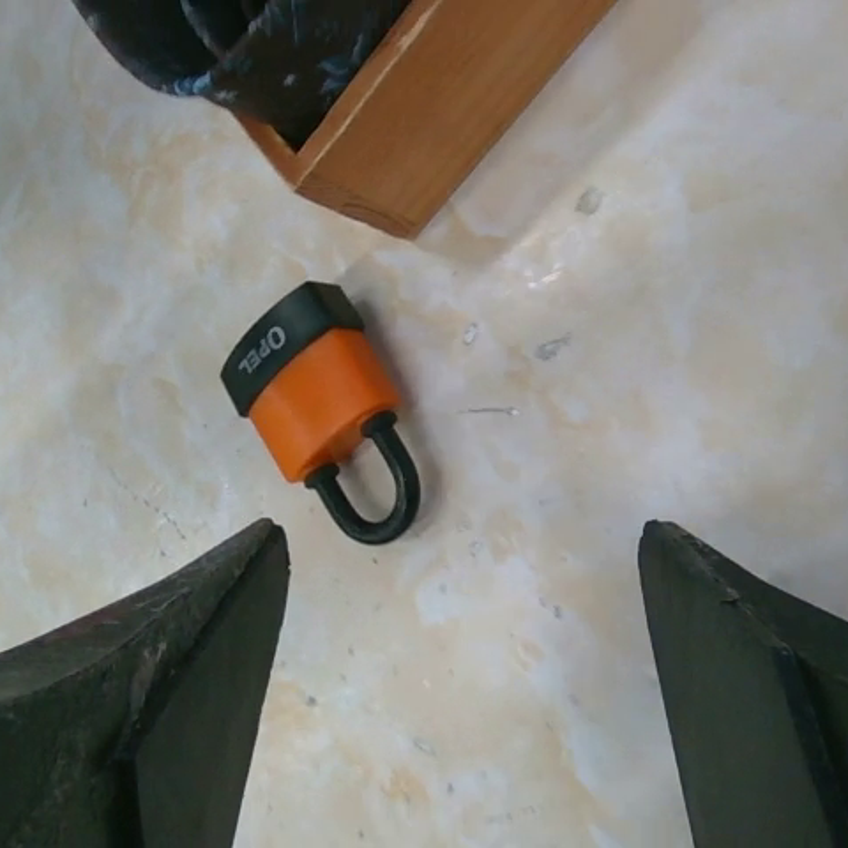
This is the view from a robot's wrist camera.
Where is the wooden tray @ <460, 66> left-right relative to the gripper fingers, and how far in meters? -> That's 0.003 m left.
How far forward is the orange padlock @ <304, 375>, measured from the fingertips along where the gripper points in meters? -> 0.068 m forward.
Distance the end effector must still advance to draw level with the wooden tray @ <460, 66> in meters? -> About 0.101 m.
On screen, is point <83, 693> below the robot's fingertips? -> Yes.
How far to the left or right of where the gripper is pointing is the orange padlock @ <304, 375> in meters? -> Around 0.047 m left.
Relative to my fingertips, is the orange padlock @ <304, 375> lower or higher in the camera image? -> In the camera image, the orange padlock @ <304, 375> appears higher than the fingertips.
